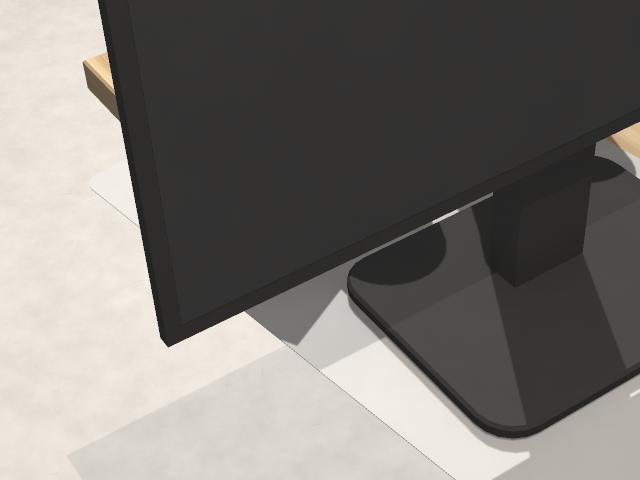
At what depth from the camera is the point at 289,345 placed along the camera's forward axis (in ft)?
2.47

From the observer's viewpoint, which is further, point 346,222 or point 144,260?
point 144,260

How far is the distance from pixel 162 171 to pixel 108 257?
169.7 centimetres

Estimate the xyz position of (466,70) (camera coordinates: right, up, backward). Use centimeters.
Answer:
(7.2, 8.4, -61.9)

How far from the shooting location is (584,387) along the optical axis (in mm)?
705

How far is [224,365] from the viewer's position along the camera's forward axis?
200.3 cm

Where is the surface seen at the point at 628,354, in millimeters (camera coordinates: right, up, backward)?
(178, -66, -722)

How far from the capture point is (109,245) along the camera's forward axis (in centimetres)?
223.7

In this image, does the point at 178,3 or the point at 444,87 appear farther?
the point at 444,87

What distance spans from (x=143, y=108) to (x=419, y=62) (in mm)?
146

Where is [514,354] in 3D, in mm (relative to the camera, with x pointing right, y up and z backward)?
(113, -66, -726)

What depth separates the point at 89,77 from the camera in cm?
100.6

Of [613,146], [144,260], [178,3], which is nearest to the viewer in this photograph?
[178,3]

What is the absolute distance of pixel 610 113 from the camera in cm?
70.7

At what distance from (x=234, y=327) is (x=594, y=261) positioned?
1328 millimetres

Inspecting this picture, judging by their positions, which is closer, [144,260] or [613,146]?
[613,146]

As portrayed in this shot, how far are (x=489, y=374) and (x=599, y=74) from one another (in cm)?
17.9

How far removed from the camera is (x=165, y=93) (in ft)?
1.71

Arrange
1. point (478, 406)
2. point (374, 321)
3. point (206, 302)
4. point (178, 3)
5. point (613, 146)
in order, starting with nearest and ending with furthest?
point (178, 3), point (206, 302), point (478, 406), point (374, 321), point (613, 146)

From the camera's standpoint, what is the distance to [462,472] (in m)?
0.68

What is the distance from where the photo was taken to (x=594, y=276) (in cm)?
77.2

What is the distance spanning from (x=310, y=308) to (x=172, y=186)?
0.792 feet

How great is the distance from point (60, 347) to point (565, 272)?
55.41 inches
